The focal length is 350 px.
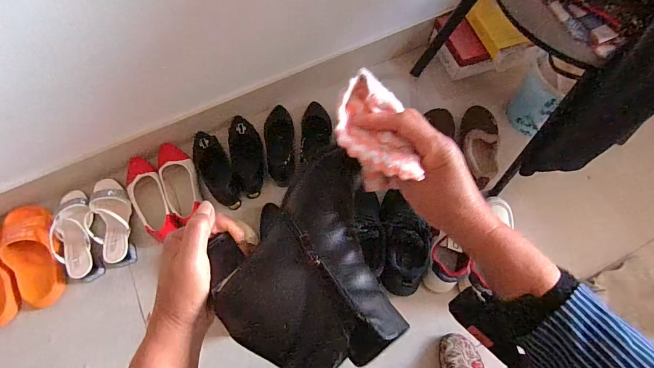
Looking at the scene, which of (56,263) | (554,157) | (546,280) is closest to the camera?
(546,280)

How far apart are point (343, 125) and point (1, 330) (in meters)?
0.927

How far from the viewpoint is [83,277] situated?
78.2cm

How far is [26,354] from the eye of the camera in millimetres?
764

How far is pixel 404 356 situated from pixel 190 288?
608 millimetres

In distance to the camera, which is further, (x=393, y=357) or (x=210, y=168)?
(x=210, y=168)

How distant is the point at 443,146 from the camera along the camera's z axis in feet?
1.003

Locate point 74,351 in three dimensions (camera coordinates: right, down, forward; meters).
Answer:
(-0.560, 0.372, 0.780)

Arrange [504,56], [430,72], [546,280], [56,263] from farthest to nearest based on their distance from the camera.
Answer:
[430,72], [504,56], [56,263], [546,280]

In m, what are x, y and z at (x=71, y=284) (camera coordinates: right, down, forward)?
(-0.579, 0.227, 0.795)

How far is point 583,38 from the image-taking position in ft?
1.689

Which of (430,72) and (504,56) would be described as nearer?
(504,56)

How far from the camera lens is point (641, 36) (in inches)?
19.17

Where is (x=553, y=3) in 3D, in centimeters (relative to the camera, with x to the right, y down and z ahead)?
(34.6, -27.6, 53.6)

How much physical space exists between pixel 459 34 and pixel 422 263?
66.0cm

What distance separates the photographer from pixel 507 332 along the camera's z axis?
30.7cm

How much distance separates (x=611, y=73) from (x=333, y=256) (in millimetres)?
553

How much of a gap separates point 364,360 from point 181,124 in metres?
0.886

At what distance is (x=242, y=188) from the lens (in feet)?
2.900

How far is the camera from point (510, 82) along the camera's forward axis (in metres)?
0.944

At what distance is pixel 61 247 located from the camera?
81.5cm

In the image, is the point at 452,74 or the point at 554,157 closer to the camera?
the point at 554,157

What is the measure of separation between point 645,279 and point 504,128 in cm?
47.2
